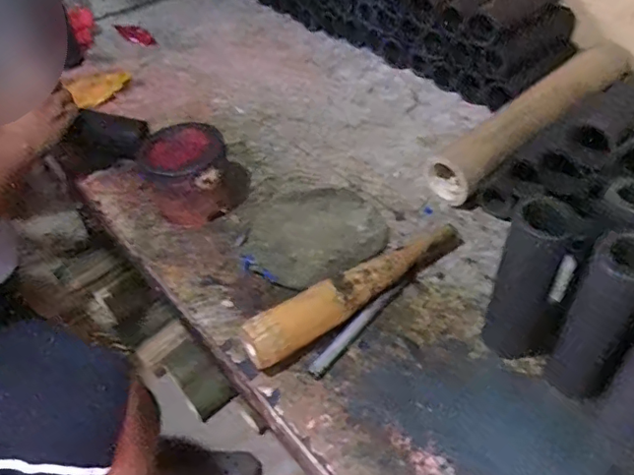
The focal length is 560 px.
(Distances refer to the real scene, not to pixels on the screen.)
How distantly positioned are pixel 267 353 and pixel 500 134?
1.336ft

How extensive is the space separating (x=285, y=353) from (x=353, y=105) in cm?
51.1

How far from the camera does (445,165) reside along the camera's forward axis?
0.71m

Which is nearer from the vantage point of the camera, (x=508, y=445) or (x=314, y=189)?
(x=508, y=445)

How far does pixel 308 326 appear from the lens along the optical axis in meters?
0.57

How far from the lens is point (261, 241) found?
2.287 feet

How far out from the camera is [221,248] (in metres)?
0.70

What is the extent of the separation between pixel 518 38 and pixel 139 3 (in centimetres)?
67.1

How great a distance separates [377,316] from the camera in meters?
0.61

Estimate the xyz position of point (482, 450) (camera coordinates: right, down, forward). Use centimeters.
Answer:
(15.2, 19.6, 51.0)

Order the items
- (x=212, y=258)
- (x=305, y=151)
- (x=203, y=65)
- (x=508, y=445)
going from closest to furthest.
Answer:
(x=508, y=445) < (x=212, y=258) < (x=305, y=151) < (x=203, y=65)

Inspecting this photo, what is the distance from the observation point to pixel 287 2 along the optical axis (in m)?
1.17

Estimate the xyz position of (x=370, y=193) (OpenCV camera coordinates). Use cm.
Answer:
(7.2, -6.0, 74.8)

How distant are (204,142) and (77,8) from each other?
65.1 centimetres

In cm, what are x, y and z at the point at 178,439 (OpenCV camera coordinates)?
(-25.4, 37.0, 101.9)

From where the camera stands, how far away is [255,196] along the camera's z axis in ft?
2.46

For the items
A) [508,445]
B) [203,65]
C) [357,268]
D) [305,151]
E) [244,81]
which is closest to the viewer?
[508,445]

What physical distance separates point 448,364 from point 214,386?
0.69m

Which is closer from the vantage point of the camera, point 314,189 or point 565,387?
point 565,387

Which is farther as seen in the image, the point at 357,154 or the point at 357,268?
the point at 357,154

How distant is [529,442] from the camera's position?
51.1cm

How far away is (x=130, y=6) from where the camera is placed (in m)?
1.04
